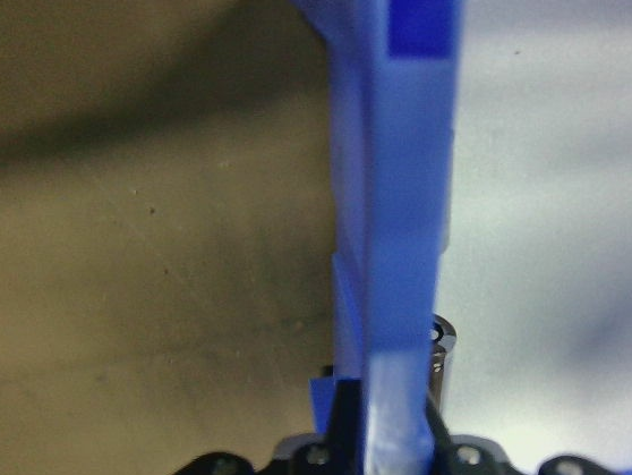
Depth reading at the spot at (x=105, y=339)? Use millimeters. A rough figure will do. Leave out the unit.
269
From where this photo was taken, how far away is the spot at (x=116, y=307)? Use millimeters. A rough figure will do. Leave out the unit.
262
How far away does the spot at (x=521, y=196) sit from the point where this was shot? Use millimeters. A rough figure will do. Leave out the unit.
247
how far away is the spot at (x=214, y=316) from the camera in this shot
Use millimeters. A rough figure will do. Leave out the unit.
268
